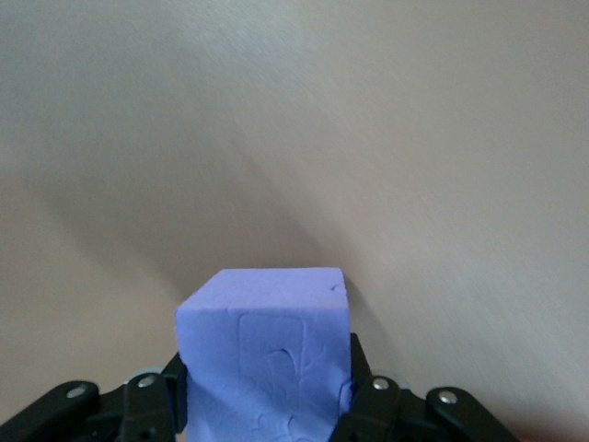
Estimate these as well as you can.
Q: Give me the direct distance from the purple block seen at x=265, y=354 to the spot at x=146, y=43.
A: 17.1 cm
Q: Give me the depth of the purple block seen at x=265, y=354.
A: 11.9 cm
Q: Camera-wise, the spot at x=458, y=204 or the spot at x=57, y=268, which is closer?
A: The spot at x=458, y=204
